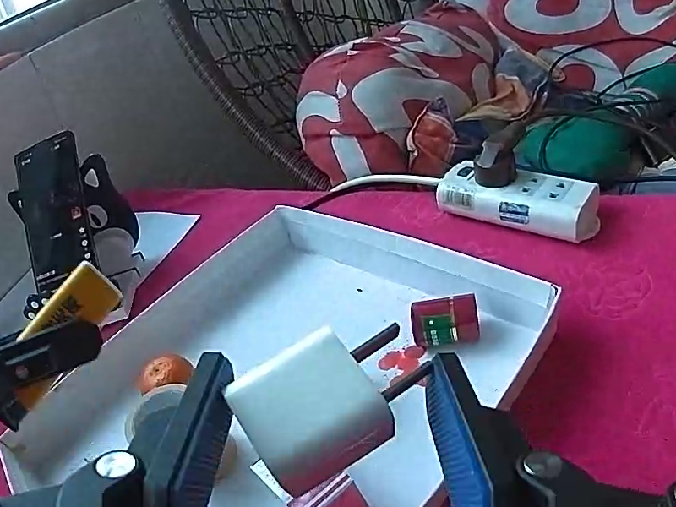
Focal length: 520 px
1. If someone accidentally deleted half the image and the power strip survived, which half went, left or right?
a: left b: right
a
2. A tool is carried from the white charger block seen at [308, 406] straight over to the power strip. Does it head right or left in the picture?
a: right b: left
a
3. Dragging both straight at the camera, does the white charger block seen at [308, 406] reach it after the power strip?
a: yes b: no
b
4. Were the photo printed and hung upside down on a wall, which of the power strip or the white charger block seen at [308, 406] would be seen nearer the floor?
a: the power strip b: the white charger block
a
5. Scanning this photo from bottom to top, which do you reach first, the power strip or the white charger block seen at [308, 406]?
a: the white charger block b: the power strip
a
6. Under the convention that brightness falls off with distance from the lens in a depth image, which object shows up more dimly, the white charger block seen at [308, 406] or the power strip?
a: the white charger block b: the power strip
b
